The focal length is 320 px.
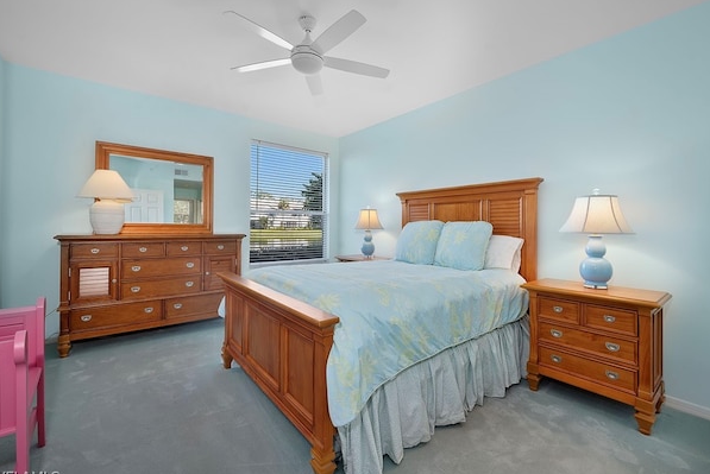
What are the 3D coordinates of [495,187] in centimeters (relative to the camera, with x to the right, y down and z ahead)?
(135, -48, 302)

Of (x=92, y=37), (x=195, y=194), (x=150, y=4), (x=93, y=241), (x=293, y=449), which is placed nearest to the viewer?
(x=293, y=449)

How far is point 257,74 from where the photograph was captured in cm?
305

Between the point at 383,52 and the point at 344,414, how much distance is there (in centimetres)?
264

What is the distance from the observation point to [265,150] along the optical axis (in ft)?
14.9

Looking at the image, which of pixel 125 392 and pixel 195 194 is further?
pixel 195 194

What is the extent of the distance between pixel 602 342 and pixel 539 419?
64 centimetres

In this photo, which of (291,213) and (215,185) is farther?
(291,213)

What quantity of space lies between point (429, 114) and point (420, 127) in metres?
0.19

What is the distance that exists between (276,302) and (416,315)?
78 cm

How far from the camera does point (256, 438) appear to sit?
1.77m

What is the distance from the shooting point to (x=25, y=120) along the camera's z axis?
119 inches

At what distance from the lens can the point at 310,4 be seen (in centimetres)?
208

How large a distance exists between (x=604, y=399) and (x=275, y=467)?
2.22 metres

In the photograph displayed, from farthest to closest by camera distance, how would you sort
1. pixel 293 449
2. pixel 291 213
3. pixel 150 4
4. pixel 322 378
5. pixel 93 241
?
pixel 291 213
pixel 93 241
pixel 150 4
pixel 293 449
pixel 322 378

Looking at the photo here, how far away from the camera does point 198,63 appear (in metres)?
2.88

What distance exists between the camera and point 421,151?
152 inches

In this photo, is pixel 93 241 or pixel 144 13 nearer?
pixel 144 13

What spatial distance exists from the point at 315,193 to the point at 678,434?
4556 mm

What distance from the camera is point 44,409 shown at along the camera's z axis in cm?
186

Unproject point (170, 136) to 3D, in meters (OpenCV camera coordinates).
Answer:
(-2.17, -1.19, 3.76)

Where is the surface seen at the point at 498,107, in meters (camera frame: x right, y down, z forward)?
(1.41, -1.27, 3.07)

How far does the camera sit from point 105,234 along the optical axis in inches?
123
